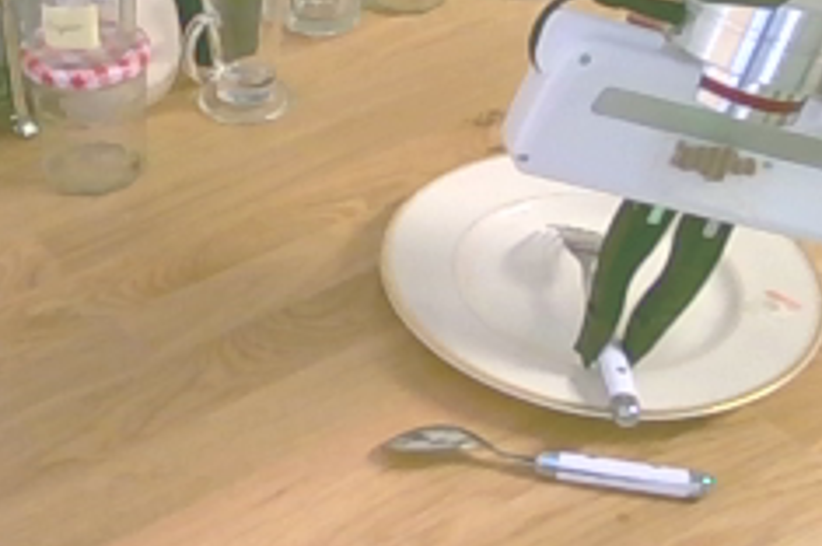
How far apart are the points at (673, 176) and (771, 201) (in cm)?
5.1
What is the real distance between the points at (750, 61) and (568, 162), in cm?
9.5
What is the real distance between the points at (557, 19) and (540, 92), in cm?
3.5
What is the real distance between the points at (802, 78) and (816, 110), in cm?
3.6
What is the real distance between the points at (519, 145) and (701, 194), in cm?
9.4
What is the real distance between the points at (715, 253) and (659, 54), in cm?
11.7
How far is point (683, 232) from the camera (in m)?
0.692
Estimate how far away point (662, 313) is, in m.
0.709
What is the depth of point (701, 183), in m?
0.666
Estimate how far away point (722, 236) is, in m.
0.686
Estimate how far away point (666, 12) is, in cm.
63.9
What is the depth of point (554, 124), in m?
0.654
